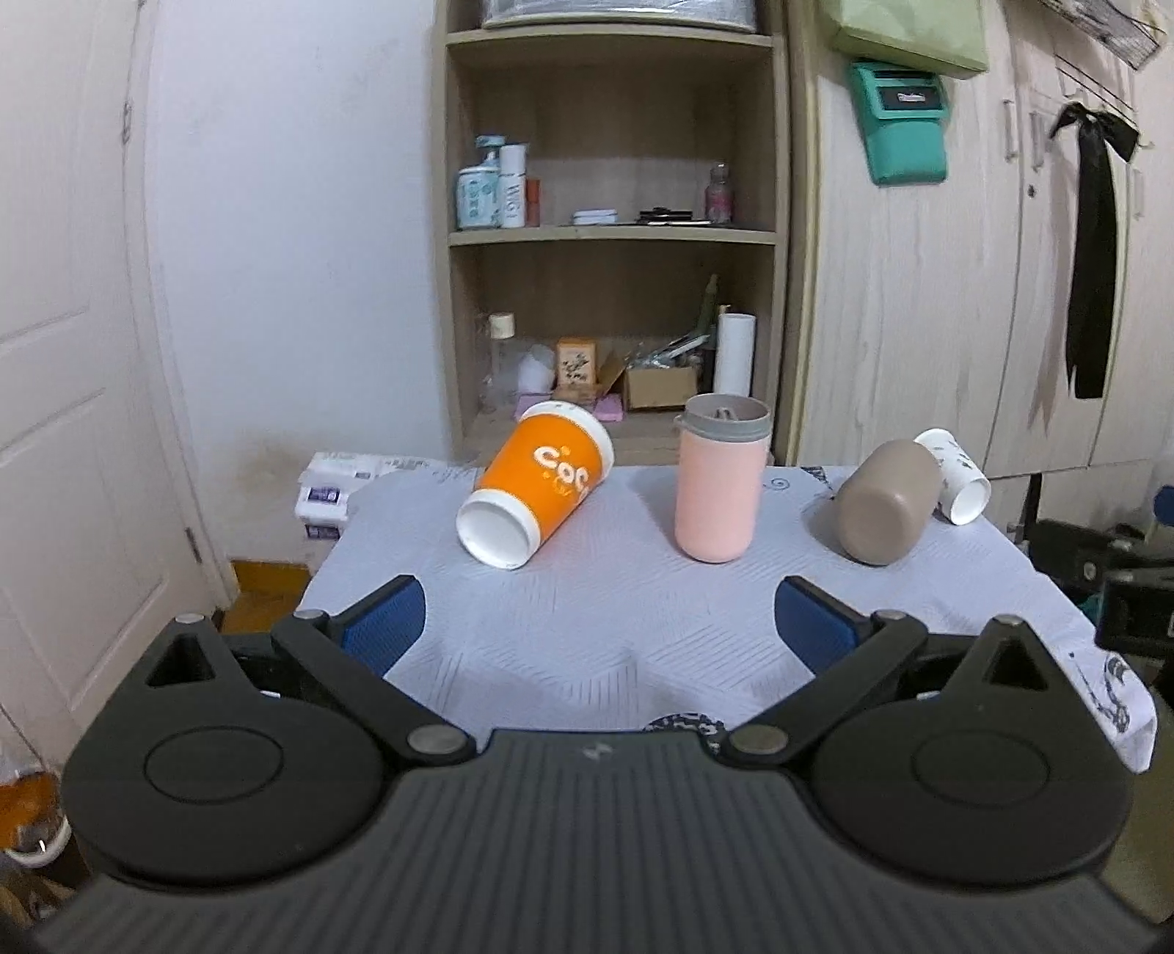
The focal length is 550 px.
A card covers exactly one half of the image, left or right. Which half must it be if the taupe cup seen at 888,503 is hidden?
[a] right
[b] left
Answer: a
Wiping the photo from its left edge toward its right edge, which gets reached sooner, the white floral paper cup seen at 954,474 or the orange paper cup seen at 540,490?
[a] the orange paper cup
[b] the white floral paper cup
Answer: a
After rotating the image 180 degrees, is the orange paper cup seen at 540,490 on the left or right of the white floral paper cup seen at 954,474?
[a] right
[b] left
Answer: a
